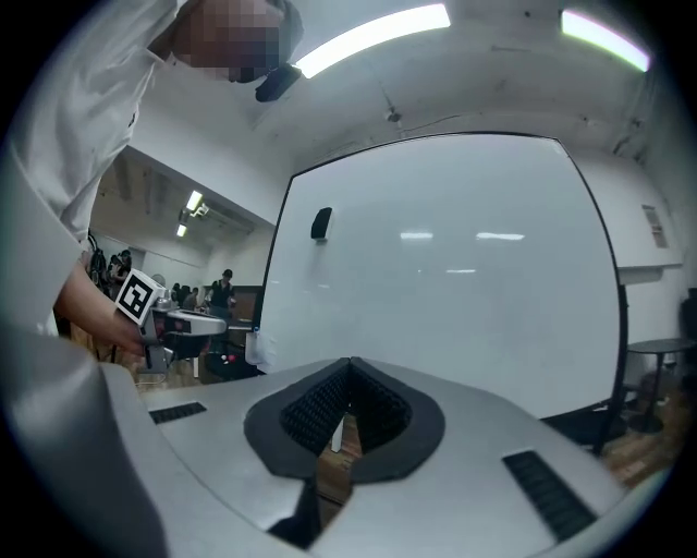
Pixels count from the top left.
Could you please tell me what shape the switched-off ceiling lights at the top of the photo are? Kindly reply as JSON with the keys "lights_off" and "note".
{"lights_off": false, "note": "The ceiling lights are switched on, and they look like long bright strips."}
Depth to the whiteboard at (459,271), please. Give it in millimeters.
Roughly 296 millimeters from the viewpoint.
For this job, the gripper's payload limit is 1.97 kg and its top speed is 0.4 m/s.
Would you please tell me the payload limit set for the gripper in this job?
1.97 kg
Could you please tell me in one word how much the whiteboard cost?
Unknown
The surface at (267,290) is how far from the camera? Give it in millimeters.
It's about 590 millimeters away.
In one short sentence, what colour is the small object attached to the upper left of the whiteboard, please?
The small object is black.
